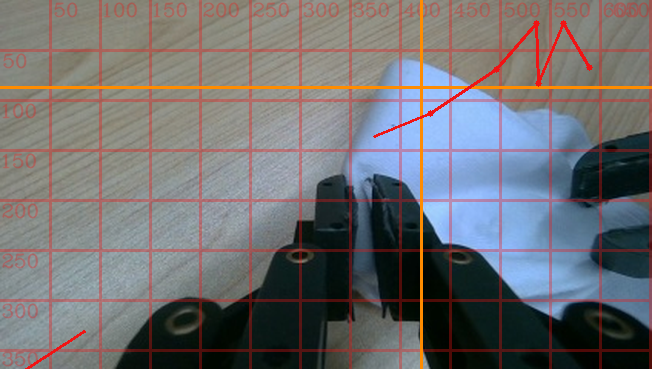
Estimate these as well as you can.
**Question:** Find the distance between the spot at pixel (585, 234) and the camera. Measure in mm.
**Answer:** 104

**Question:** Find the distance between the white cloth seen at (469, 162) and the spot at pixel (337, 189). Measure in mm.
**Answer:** 44

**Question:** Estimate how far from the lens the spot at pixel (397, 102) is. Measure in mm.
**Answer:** 101

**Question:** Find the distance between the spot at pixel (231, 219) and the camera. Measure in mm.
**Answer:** 111

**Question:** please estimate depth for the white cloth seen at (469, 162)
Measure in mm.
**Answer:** 101

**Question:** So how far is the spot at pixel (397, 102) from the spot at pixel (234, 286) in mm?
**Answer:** 75

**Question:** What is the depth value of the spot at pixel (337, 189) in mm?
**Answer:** 88

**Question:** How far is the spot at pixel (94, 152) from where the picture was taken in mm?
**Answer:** 112

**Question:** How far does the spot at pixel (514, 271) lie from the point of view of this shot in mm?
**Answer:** 97

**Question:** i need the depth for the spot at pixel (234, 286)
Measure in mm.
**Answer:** 101

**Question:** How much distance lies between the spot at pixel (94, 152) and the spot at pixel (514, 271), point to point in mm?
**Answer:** 139

